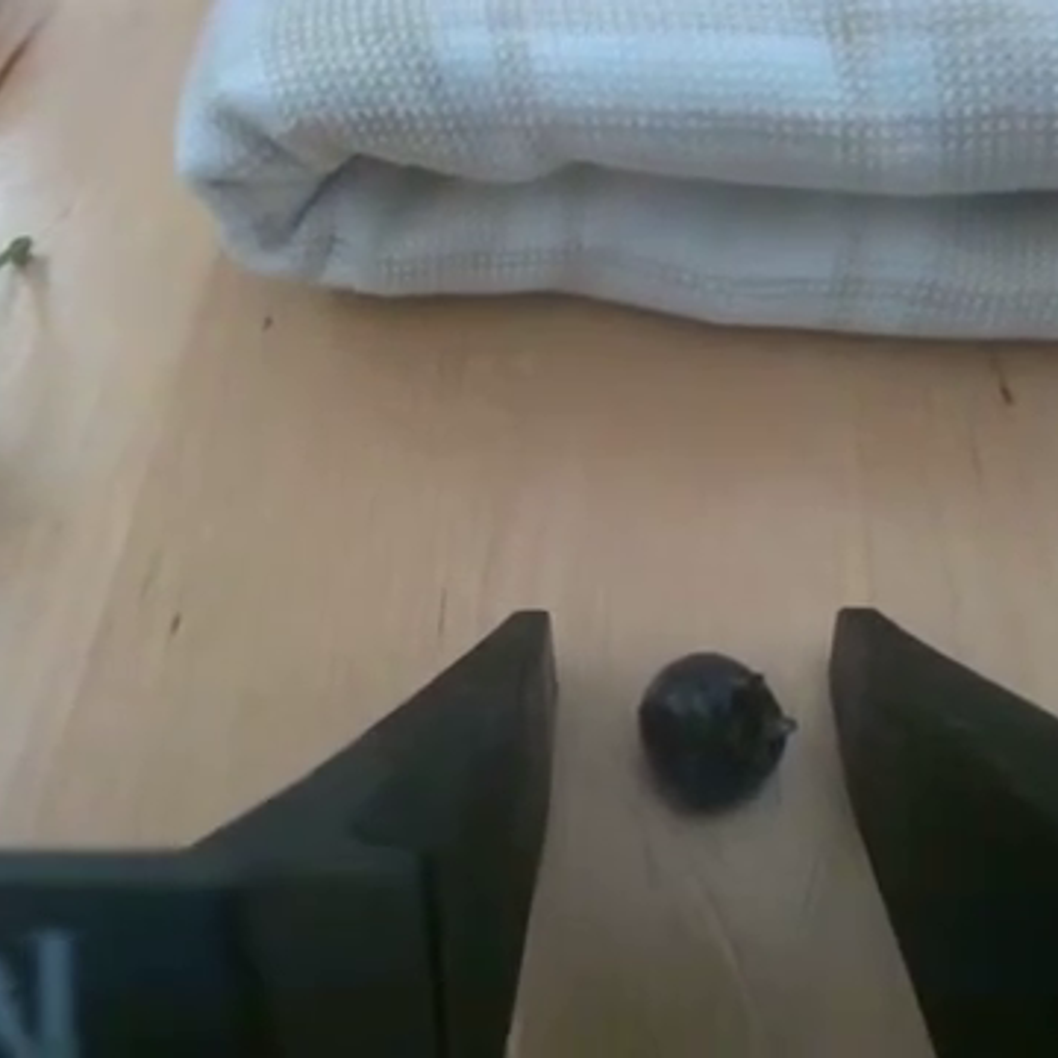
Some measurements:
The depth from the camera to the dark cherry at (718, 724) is 10.5 cm.
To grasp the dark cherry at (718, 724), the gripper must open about 1.7 cm.
